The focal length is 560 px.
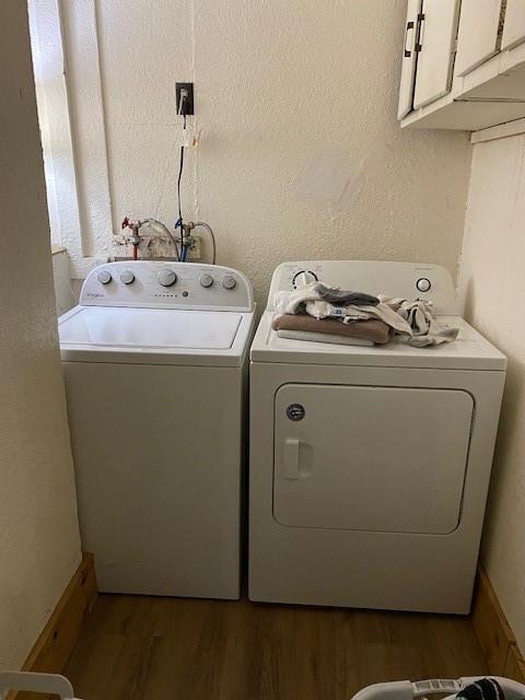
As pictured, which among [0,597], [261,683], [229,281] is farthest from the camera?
[229,281]

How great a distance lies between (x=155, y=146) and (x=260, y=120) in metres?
0.41

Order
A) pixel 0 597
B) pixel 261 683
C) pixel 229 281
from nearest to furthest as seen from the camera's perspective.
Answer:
pixel 0 597
pixel 261 683
pixel 229 281

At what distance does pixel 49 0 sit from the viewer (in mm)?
1966

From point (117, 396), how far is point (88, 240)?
919mm

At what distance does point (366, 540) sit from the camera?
5.42 ft

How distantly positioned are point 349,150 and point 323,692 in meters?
1.76

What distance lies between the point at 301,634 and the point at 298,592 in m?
0.12

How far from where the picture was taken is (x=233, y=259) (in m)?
2.21

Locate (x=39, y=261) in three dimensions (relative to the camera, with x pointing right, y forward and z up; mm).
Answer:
(-538, 1343, 213)

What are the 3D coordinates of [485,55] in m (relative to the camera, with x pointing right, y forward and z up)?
(0.43, 1.07, 0.57)

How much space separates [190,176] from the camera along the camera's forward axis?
212cm

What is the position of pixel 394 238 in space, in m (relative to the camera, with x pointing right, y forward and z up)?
(0.51, 2.14, 0.43)

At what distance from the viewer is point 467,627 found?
1685 mm

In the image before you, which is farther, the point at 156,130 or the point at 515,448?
the point at 156,130

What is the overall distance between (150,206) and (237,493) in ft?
3.86

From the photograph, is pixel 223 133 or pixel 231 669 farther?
pixel 223 133

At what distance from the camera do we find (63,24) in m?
1.99

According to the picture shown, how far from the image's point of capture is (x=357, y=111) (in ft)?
6.63

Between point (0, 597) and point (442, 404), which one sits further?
point (442, 404)

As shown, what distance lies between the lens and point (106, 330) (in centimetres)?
172

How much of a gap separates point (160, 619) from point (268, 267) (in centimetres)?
130

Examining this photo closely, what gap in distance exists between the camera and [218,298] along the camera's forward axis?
2021mm
